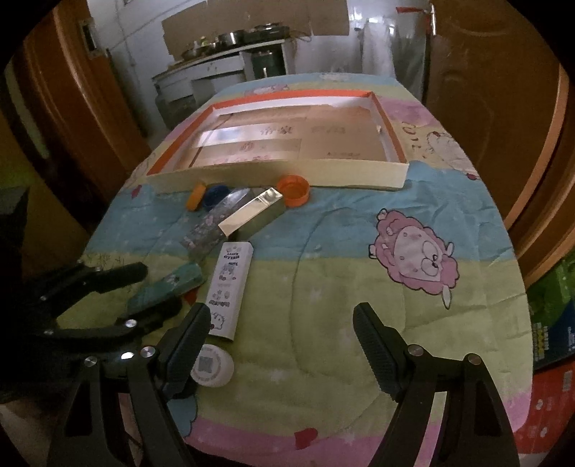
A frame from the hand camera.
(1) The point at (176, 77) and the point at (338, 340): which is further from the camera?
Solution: The point at (176, 77)
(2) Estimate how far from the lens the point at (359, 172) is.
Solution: 0.184 m
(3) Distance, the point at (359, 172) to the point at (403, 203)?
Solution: 0.050 m
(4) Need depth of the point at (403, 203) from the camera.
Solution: 0.182 m
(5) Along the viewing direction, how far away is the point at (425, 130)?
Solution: 0.257 m
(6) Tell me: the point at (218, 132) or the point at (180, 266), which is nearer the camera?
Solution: The point at (180, 266)
